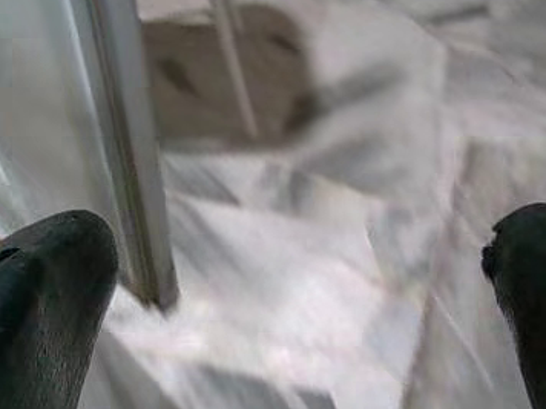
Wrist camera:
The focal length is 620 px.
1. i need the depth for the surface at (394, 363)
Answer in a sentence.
The camera is 0.945 m from the surface at (394, 363).
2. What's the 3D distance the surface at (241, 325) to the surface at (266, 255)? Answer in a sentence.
It's about 0.143 m.
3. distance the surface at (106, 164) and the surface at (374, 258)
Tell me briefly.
0.636 m
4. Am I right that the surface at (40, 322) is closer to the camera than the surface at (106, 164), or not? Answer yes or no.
Yes.
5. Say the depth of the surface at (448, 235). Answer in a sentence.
The depth is 1.121 m.
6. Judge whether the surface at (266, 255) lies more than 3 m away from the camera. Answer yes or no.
No.
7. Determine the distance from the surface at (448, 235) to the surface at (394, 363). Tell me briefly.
Just about 0.288 m.
